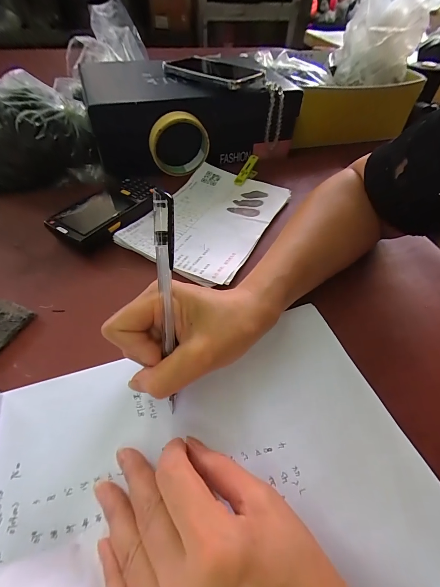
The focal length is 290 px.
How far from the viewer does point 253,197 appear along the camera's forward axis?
418 millimetres

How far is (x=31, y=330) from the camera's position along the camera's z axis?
0.906 ft

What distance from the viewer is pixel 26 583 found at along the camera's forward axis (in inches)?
5.83

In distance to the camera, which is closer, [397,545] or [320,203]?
[397,545]

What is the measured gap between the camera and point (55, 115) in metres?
0.386

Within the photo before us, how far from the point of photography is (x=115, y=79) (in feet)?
1.620

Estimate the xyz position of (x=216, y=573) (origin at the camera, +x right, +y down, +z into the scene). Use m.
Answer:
(-0.001, 0.114, 0.118)

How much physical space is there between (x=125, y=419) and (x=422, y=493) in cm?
21.2

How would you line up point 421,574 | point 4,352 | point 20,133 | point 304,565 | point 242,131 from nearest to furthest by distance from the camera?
point 304,565 < point 421,574 < point 4,352 < point 20,133 < point 242,131

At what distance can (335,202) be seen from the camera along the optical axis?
0.298m

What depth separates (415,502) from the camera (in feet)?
0.614

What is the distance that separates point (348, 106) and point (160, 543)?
622 mm

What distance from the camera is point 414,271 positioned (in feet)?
1.113

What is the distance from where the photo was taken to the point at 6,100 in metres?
0.364

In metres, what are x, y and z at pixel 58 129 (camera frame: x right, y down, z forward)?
(-0.220, -0.222, 0.394)

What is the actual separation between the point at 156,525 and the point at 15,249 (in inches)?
13.38

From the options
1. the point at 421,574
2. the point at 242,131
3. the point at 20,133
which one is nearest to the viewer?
the point at 421,574

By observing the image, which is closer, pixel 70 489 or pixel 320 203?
pixel 70 489

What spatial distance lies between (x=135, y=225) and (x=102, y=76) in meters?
0.331

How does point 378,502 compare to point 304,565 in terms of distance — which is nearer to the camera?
point 304,565

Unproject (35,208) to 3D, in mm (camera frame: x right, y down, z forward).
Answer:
(-257, -119, 402)

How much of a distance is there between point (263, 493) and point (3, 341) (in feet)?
0.819

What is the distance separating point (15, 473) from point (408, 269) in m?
0.418
